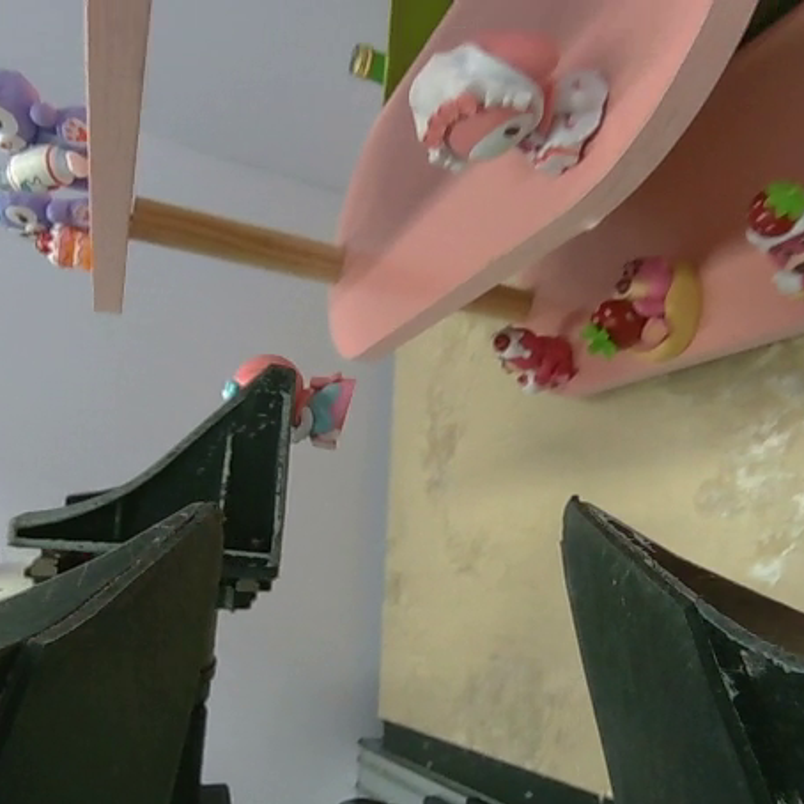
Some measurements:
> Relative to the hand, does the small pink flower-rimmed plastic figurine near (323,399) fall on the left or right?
left
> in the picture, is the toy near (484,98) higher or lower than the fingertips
higher
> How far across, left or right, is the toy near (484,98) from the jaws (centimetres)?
right by 3 cm
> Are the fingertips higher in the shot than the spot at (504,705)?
yes
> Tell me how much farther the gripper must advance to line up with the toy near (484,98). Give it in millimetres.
138 mm
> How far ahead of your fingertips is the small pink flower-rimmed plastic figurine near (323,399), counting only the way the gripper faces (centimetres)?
13 cm
